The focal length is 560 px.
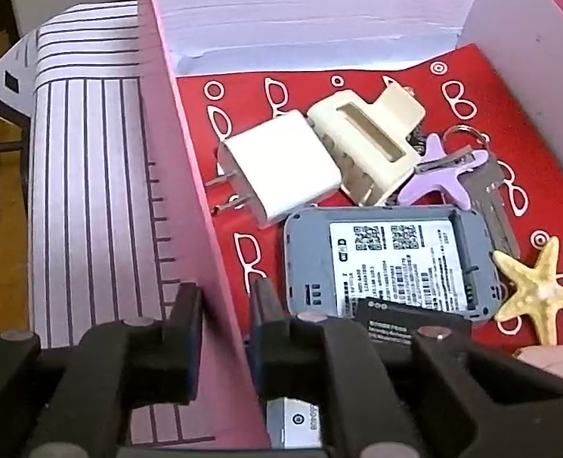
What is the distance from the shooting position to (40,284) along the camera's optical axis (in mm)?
232

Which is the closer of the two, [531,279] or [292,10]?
[531,279]

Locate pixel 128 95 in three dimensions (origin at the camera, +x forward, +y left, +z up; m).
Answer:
(0.288, 0.082, 0.071)

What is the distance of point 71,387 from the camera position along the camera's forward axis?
0.248 feet

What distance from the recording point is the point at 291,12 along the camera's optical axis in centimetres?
27.8

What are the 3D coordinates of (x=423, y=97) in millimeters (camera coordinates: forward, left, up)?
(307, -82, 73)

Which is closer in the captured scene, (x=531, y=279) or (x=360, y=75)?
(x=531, y=279)

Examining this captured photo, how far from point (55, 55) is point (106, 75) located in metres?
0.038

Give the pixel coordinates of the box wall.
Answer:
(195, 150)

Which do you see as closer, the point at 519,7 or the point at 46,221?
the point at 46,221

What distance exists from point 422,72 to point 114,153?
18.1 centimetres

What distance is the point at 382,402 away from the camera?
76mm

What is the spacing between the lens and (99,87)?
0.287 m

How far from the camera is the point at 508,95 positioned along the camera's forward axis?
30.2 centimetres

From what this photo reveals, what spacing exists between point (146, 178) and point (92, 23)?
122 millimetres

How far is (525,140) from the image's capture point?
0.287 metres

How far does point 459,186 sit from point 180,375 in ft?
0.658

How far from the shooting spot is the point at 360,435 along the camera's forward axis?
0.224 ft
